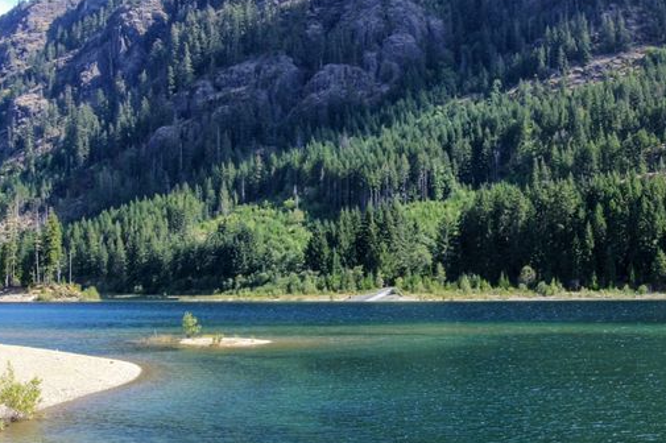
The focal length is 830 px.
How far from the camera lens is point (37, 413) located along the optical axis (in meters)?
45.1

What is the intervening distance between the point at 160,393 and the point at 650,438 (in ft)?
98.5

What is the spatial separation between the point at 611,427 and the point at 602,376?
17.0 m

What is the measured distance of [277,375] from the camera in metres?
59.2

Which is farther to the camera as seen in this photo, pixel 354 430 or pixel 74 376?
pixel 74 376

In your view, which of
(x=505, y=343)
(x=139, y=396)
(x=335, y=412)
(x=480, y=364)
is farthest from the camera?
(x=505, y=343)

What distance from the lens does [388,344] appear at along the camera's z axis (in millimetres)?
79330

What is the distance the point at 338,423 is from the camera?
4007 centimetres

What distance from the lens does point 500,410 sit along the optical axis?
140 feet

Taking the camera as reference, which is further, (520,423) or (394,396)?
(394,396)

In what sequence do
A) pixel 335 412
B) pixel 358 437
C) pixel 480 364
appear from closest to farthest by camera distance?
pixel 358 437
pixel 335 412
pixel 480 364

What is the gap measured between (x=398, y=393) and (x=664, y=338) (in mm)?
38889

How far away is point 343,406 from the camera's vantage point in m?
45.1

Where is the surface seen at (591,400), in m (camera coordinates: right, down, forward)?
(14.20, 9.84, 44.64)

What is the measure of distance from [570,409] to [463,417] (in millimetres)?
5824

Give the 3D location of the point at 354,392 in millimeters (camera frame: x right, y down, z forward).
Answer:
(1332, 10347, 50104)

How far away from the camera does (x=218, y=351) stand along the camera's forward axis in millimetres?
77970

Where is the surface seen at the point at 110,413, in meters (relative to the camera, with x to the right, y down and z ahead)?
(-11.71, 10.21, 44.91)

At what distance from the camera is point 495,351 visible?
7100 centimetres

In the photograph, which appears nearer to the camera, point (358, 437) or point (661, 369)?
point (358, 437)

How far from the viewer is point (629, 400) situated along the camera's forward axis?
44.1 metres

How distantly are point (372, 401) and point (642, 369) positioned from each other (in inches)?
831

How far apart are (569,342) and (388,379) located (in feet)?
90.7
